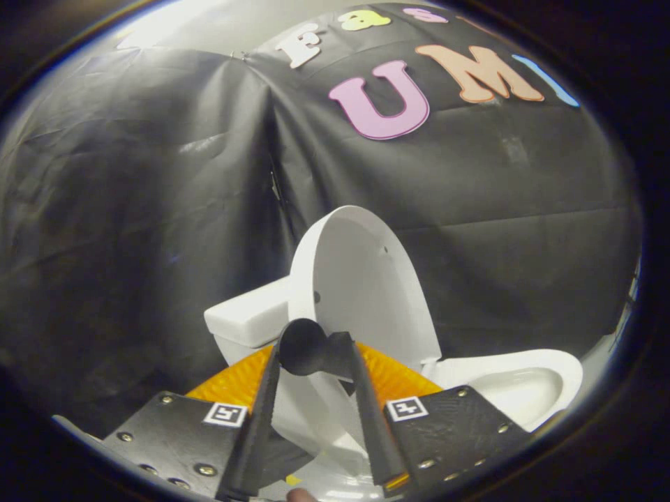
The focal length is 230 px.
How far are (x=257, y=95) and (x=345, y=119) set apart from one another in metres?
0.38

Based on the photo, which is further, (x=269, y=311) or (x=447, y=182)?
(x=447, y=182)

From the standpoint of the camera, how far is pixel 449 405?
2.20 inches

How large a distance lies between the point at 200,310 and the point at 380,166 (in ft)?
2.27

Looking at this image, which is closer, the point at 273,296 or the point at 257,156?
the point at 273,296

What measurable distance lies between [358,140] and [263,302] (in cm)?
69.5

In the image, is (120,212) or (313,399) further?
(120,212)

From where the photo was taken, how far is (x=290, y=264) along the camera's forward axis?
0.66m

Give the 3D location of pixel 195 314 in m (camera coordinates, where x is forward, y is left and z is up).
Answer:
(0.447, 0.325, -0.171)

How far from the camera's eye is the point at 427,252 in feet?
2.13

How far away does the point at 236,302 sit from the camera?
239 mm

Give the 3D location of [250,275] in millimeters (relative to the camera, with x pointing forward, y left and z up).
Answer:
(557, 217, -70)

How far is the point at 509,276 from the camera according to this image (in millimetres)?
503

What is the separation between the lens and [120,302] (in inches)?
13.14

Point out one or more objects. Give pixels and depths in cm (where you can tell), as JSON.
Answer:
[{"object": "open bowl", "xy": [520, 383]}, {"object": "white tank", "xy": [248, 317], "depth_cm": 18.3}, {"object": "toilet lid", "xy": [359, 279]}]

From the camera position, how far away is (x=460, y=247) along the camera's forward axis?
584 millimetres

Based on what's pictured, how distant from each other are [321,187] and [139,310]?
0.69 metres

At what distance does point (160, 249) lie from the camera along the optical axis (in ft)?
1.40
